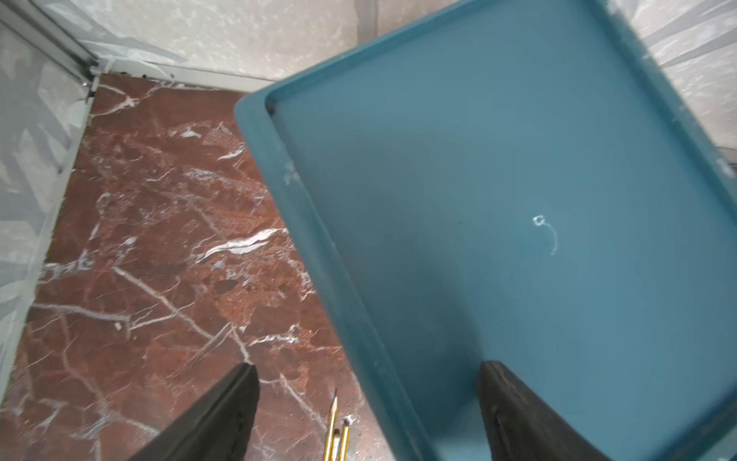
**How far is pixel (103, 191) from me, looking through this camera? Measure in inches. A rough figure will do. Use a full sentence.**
Pixel (103, 191) sits 12 inches from the camera.

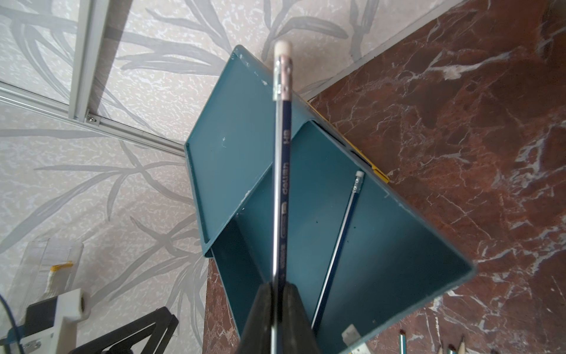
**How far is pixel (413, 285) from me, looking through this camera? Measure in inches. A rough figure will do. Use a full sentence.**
Pixel (413, 285) sits 6 inches from the camera.

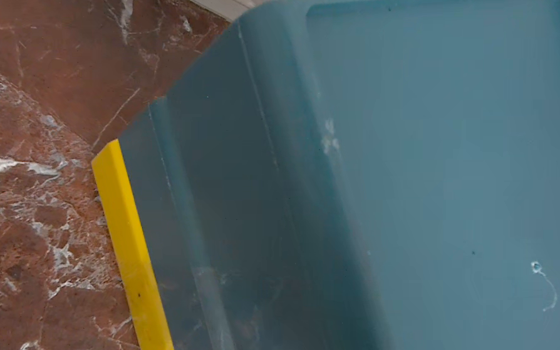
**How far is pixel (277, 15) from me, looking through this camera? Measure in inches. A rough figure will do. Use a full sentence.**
Pixel (277, 15) sits 4 inches from the camera.

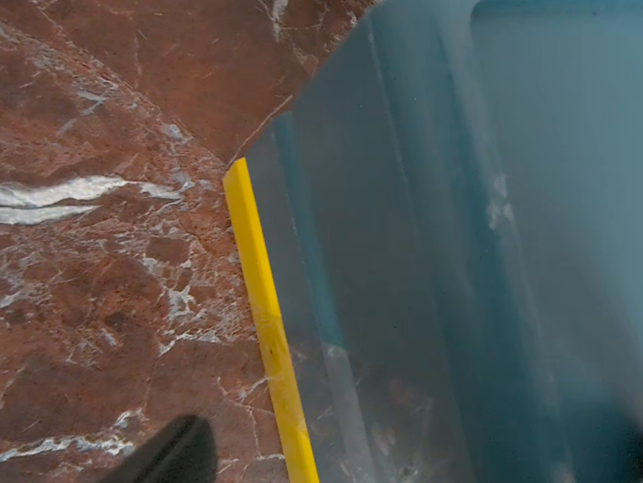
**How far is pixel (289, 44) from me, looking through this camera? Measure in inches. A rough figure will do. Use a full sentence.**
Pixel (289, 44) sits 12 inches from the camera.

